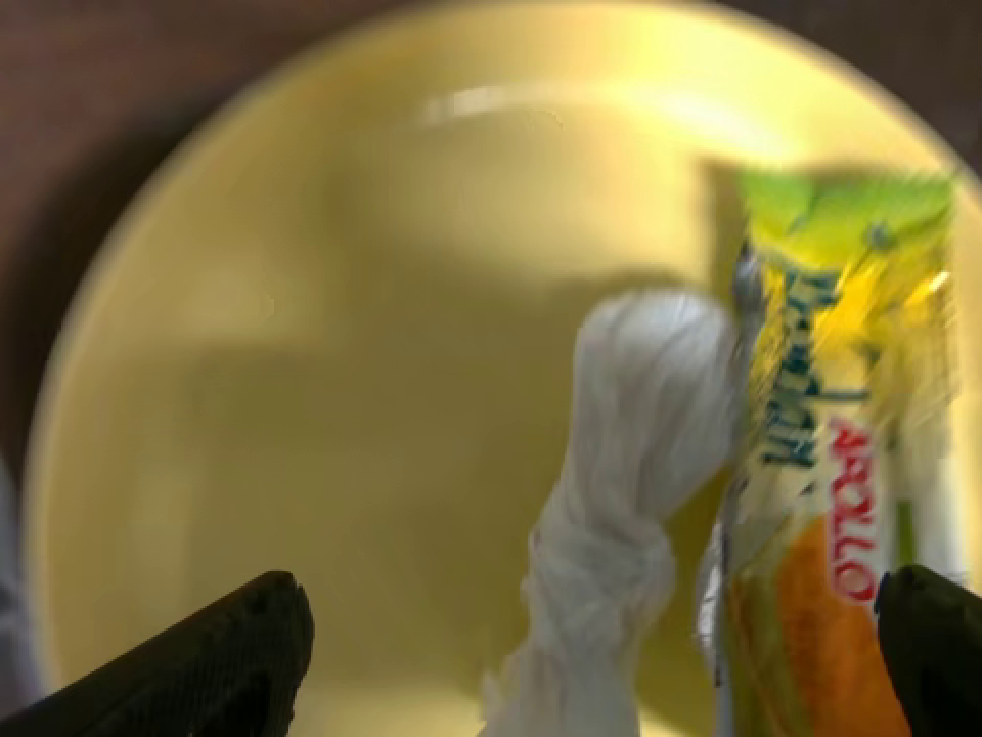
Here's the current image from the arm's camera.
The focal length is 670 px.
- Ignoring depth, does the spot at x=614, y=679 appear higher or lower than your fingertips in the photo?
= lower
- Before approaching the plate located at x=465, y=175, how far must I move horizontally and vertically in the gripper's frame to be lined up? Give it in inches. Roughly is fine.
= left 1 and up 2
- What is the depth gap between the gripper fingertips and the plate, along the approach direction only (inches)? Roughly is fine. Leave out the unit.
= 3
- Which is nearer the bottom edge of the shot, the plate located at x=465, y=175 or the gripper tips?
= the gripper tips
